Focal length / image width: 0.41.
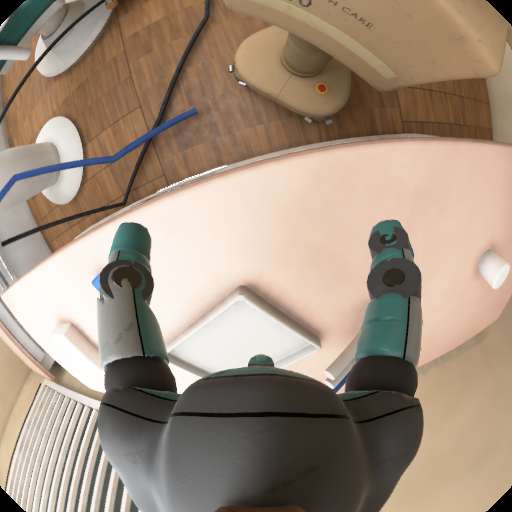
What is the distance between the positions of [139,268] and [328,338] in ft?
1.379

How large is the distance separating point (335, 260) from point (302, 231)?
0.242 feet

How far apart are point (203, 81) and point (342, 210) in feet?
3.354

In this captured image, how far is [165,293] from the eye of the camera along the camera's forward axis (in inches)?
13.25

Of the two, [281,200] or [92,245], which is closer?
[281,200]

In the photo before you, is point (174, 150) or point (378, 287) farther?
point (174, 150)

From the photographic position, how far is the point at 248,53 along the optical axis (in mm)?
514

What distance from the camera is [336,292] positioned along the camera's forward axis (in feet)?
1.088

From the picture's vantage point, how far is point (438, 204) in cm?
24.0

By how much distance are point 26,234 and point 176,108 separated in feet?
3.295

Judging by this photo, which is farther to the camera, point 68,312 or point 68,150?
point 68,150

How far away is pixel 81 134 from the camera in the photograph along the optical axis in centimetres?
82.2

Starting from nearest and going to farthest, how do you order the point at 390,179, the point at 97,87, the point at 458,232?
the point at 390,179 < the point at 458,232 < the point at 97,87

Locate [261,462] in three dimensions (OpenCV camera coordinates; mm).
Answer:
(1, 27, 17)

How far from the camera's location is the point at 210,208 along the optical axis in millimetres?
258

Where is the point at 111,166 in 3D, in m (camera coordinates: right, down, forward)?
(-0.874, -0.542, 0.962)

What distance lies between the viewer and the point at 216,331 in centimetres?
37.8

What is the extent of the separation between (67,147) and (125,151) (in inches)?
24.73

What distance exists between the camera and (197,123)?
2.874ft

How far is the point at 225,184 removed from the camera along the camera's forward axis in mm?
241

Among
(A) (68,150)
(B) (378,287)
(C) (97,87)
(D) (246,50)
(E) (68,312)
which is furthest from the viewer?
(A) (68,150)

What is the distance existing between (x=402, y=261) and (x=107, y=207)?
1280 millimetres

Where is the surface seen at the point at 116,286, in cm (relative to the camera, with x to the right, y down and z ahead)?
(-5.0, 1.1, 6.3)
